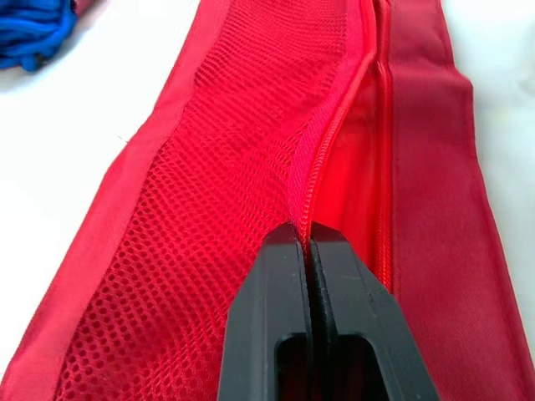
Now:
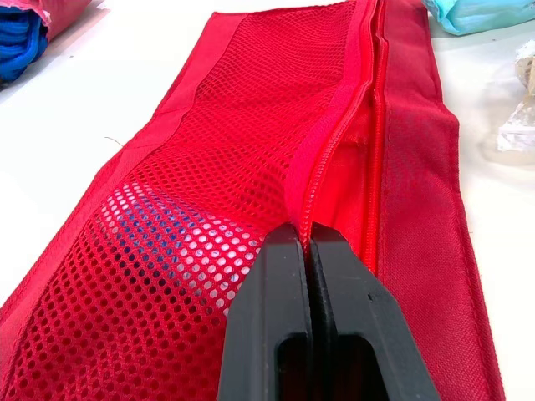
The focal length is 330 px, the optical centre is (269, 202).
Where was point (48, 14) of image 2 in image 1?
out of view
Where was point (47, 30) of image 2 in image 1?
[76, 5]
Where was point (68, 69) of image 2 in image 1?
[99, 41]
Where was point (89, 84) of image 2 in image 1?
[121, 51]
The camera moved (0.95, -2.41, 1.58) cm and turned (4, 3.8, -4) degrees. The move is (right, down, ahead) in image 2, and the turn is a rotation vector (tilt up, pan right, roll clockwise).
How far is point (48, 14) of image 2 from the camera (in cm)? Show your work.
Match in image 1: out of view, so can't triangulate
Estimated depth ≈ 30.4 cm
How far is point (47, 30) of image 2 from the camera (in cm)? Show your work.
Match in image 1: (76, 5)
Lens distortion: too large to triangulate
Estimated depth ≈ 30.4 cm
